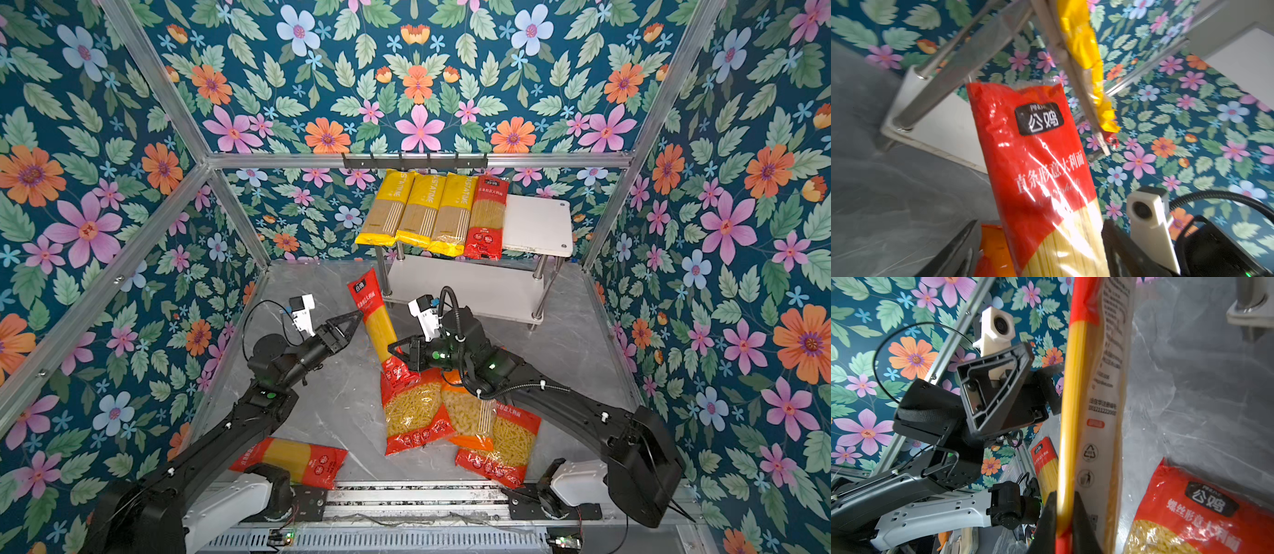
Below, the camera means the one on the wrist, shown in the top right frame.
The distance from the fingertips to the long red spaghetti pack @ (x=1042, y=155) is 2 inches.
